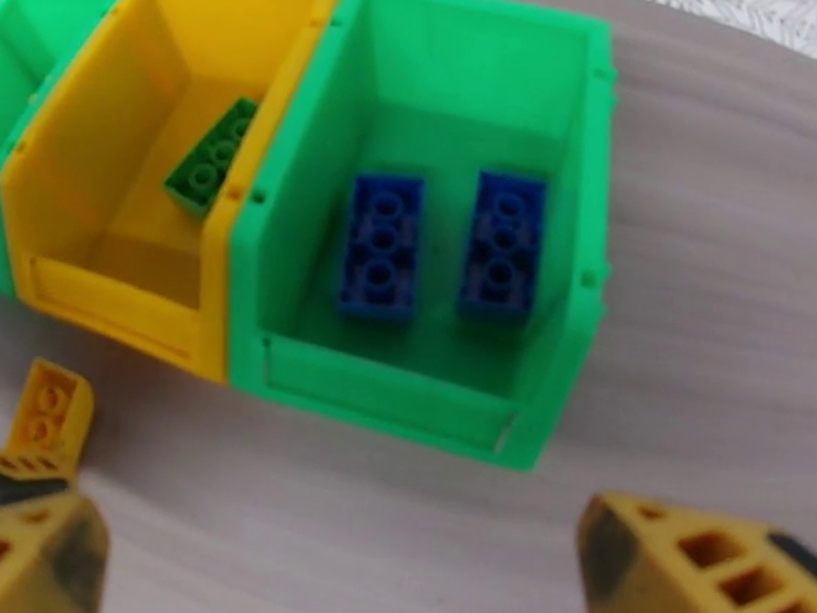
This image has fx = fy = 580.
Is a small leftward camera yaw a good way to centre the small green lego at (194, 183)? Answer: yes
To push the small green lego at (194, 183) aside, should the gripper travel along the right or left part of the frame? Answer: left
